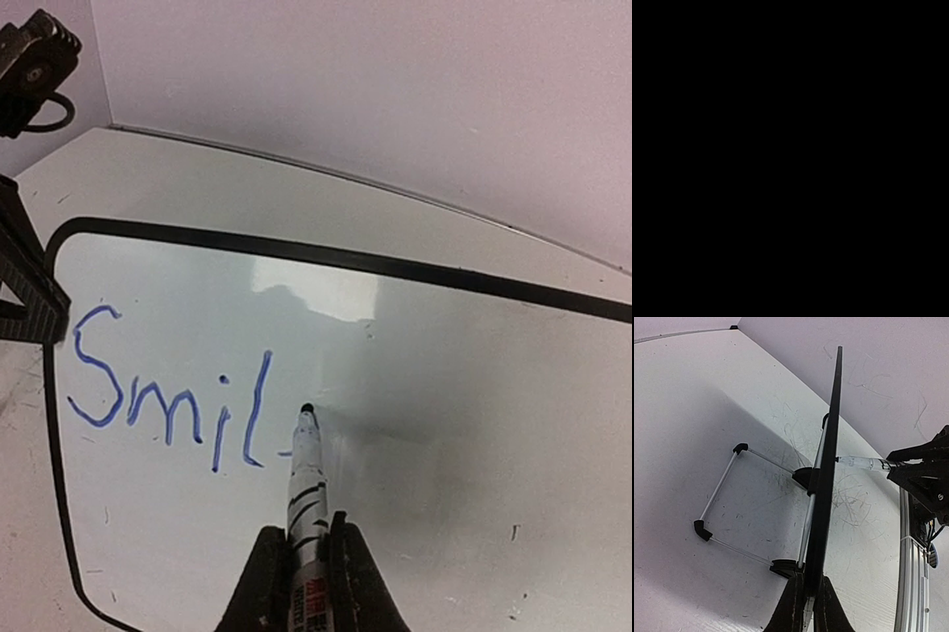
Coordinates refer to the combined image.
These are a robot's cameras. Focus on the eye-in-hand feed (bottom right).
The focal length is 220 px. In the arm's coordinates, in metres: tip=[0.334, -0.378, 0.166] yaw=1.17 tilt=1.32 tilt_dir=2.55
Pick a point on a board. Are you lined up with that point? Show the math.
Board: pixel (829, 468)
Spot straight below the gripper: (717, 612)
Error right in the image ≈ -0.019 m, ignoring height (the point only appears right of the landing spot because of the viewpoint)
Error up in the image ≈ 0.033 m
Image right, in the arm's axes = (cos(yaw), sin(yaw)) = (cos(1.17), sin(1.17)) = (0.390, 0.921)
Image up, in the arm's axes = (-sin(yaw), cos(yaw)) = (-0.921, 0.390)
Move = error right · image right + error up · image up = -0.019 · (0.390, 0.921) + 0.033 · (-0.921, 0.390) = (-0.038, -0.005) m
New position = tip + move = (0.334, -0.378) + (-0.038, -0.005) = (0.296, -0.383) m
Length of the move = √((-0.038)² + (-0.005)²) = 0.038 m
Lined up (within 0.02 m)? 0.038 ≥ 0.02, so no
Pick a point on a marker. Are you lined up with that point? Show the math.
Marker: pixel (859, 463)
Spot straight below the gripper: (717, 612)
Error right in the image ≈ 0.039 m
Error up in the image ≈ 0.099 m
Image right, in the arm's axes = (cos(yaw), sin(yaw)) = (cos(1.17), sin(1.17)) = (0.390, 0.921)
Image up, in the arm's axes = (-sin(yaw), cos(yaw)) = (-0.921, 0.390)
Move = error right · image right + error up · image up = 0.039 · (0.390, 0.921) + 0.099 · (-0.921, 0.390) = (-0.076, 0.075) m
New position = tip + move = (0.334, -0.378) + (-0.076, 0.075) = (0.258, -0.303) m
Length of the move = √((-0.076)² + 0.075²) = 0.107 m
Lined up (within 0.02 m)? 0.107 ≥ 0.02, so no
